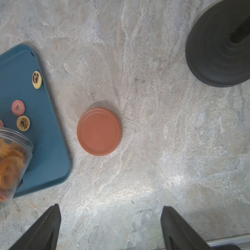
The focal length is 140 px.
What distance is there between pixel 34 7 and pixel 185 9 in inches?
11.10

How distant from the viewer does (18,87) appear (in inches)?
10.89

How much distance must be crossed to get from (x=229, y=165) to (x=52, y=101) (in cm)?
33.6

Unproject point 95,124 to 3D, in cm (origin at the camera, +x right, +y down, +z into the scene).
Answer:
(-5.6, 0.0, 25.2)

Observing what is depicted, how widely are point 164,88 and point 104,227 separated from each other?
0.273m

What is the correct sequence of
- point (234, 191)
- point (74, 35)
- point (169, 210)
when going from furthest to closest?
point (74, 35) → point (234, 191) → point (169, 210)

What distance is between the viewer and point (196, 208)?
0.252 m

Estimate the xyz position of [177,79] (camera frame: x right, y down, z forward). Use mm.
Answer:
(86, -71, 251)

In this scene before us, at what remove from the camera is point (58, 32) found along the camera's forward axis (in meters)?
0.269

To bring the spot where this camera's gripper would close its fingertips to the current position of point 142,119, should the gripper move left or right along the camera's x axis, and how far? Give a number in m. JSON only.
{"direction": "right", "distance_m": 0.040}

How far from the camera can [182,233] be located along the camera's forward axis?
0.234 feet

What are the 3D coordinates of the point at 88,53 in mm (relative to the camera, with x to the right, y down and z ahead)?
(-70, -125, 265)

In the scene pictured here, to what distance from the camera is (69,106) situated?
271 millimetres

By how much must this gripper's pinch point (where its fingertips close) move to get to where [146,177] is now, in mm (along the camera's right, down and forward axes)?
(48, 36, 168)

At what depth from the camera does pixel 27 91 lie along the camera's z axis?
275 millimetres

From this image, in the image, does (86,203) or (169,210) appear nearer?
(169,210)

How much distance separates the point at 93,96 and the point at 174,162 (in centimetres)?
18.6

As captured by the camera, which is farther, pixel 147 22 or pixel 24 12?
pixel 24 12

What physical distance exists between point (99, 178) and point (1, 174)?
16.2 centimetres

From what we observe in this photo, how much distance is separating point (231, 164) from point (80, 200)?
0.278 metres

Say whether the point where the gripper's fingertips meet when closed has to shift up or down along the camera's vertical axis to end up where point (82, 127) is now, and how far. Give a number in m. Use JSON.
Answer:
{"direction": "up", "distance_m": 0.050}

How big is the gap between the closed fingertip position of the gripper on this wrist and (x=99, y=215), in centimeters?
21.5

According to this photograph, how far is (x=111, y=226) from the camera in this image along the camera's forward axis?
0.268m

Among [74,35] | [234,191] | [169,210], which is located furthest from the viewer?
[74,35]

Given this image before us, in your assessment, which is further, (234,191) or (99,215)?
(99,215)

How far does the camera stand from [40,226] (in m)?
0.066

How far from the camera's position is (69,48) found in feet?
0.879
